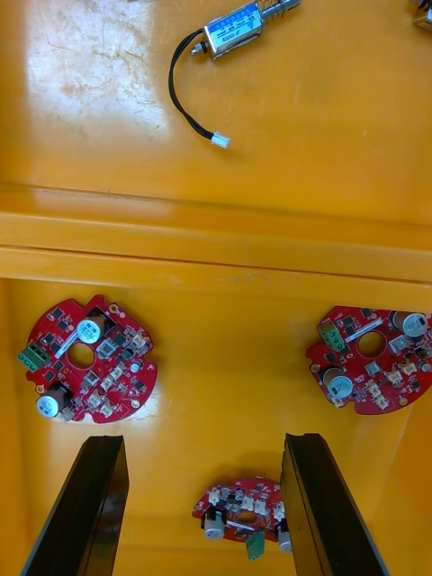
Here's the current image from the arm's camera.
- farther from lens, the spot at pixel (14, 442) or the spot at pixel (290, 213): spot at pixel (14, 442)
- d(the spot at pixel (317, 244), the spot at pixel (175, 300)) (inches): 4.3
- camera range to the spot at pixel (385, 66) (inches): 7.8
- real distance the spot at pixel (290, 213) to the spot at pixel (385, 66) (inches): 3.8
- the spot at pixel (175, 300) distance from viewpoint (inches): 9.4
